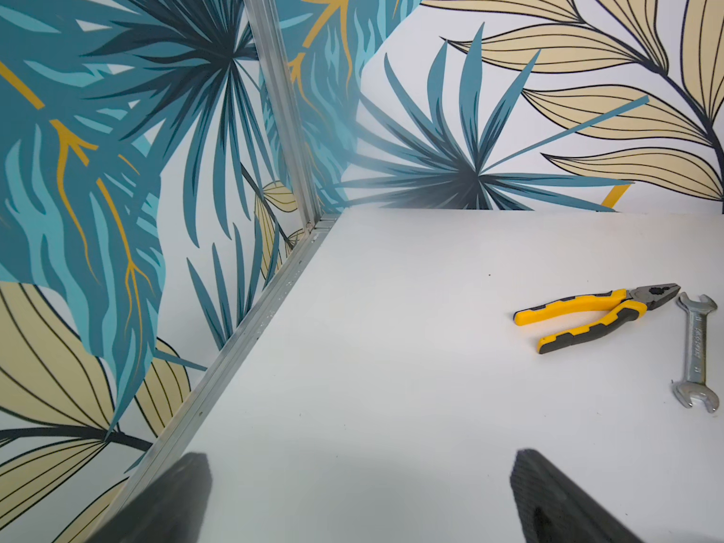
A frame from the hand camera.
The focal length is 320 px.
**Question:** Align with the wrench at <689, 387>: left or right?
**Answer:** right

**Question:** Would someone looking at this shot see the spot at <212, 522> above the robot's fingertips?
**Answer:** no

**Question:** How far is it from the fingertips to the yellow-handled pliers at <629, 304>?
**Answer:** approx. 14.4 inches

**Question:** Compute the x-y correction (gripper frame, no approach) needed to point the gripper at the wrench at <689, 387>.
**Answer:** right by 11.0 inches / down by 4.3 inches

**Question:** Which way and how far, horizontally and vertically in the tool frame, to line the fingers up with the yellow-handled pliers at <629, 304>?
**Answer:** right by 11.0 inches / down by 3.2 inches

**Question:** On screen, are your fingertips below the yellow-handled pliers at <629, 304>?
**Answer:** yes

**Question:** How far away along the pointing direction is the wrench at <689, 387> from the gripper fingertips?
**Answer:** approx. 5.5 inches

